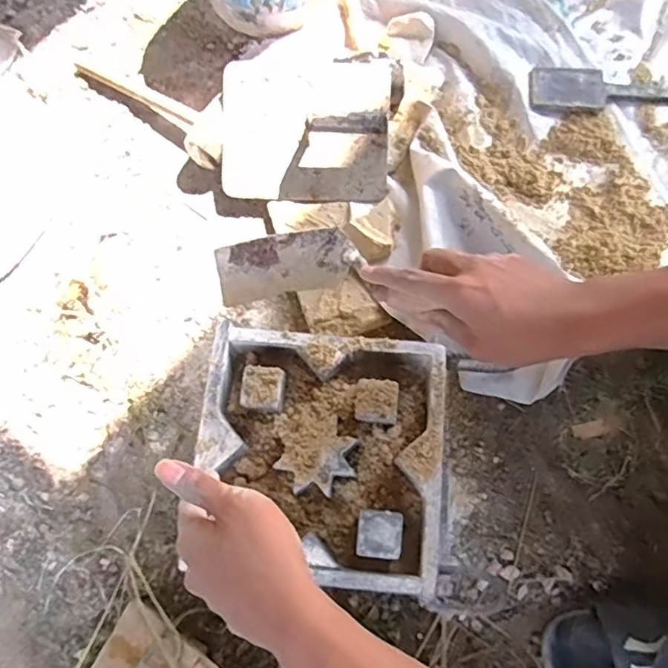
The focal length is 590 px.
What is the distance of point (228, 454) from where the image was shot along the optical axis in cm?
55.3

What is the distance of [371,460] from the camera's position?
57.8cm

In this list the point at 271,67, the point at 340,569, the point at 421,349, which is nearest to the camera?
the point at 340,569

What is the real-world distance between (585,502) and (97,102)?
0.816 meters

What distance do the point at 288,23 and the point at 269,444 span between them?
1.933ft

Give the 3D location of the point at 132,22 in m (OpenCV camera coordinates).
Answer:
(-0.294, -0.455, 0.868)

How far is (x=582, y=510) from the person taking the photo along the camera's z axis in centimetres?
65.5

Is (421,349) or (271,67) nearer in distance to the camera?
(421,349)

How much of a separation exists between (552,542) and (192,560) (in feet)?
1.413

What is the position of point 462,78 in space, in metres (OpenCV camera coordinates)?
(0.177, -0.353, 0.821)

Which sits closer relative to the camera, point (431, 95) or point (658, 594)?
point (658, 594)

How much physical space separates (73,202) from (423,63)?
1.684 feet

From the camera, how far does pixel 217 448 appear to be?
55.3 cm

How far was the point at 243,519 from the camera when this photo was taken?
1.179ft

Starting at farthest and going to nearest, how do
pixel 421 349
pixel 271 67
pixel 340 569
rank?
pixel 271 67, pixel 421 349, pixel 340 569

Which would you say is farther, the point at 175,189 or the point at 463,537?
the point at 175,189

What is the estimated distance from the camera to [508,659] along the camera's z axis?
0.618 m

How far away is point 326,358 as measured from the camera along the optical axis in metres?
0.572

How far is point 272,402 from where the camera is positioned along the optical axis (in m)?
0.567

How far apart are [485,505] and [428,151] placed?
1.393 feet

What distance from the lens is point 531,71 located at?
807 millimetres

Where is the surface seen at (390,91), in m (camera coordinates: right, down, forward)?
(0.072, -0.306, 0.749)

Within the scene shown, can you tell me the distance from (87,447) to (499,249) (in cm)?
53.2
